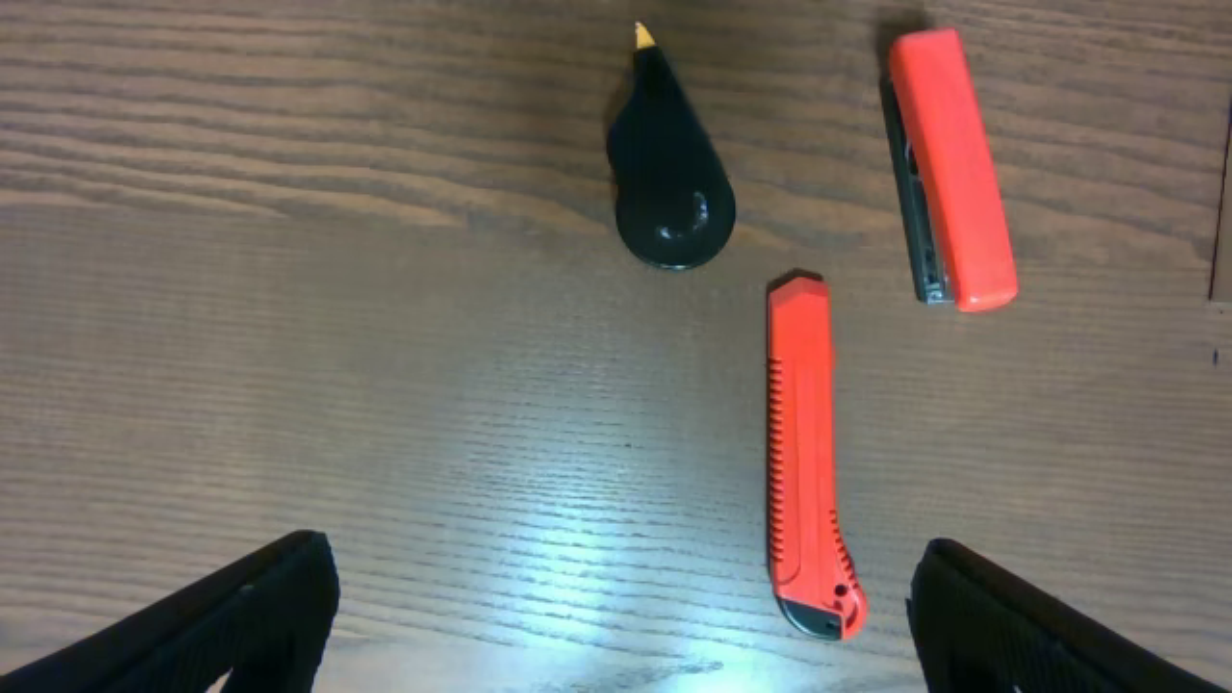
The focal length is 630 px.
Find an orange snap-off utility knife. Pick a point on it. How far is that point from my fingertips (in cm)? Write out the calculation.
Where the fingertips would meet: pixel (614, 568), depth ≈ 9.5 cm
Orange snap-off utility knife: pixel (819, 590), depth ≈ 25.3 cm
Ahead = object depth − fingertip depth = 25.3 − 9.5 = 15.8 cm
Right of the fingertips ≈ 8.2 cm
Down from the fingertips ≈ 6.5 cm
Straight-line distance = √(ahead² + right² + down²) = √(15.8² + 8.2² + 6.5²) = 19.0 cm
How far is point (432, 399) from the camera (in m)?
0.267
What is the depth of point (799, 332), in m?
0.253
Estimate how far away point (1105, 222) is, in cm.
25.5
